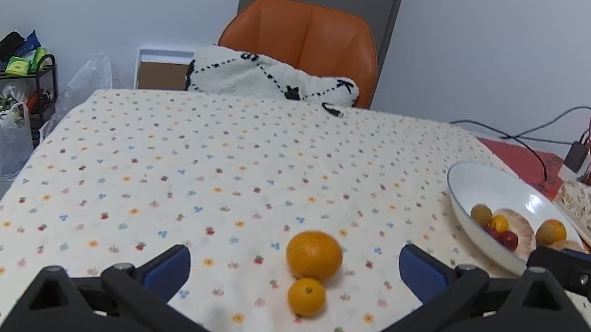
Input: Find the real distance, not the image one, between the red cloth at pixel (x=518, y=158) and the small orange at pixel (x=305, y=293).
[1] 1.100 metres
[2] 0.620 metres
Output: 2
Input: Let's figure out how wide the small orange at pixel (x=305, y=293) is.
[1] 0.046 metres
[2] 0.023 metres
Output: 2
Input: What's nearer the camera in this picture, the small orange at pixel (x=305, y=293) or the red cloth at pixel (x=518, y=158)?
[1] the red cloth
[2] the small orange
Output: 2
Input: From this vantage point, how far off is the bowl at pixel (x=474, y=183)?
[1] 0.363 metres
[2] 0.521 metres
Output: 1
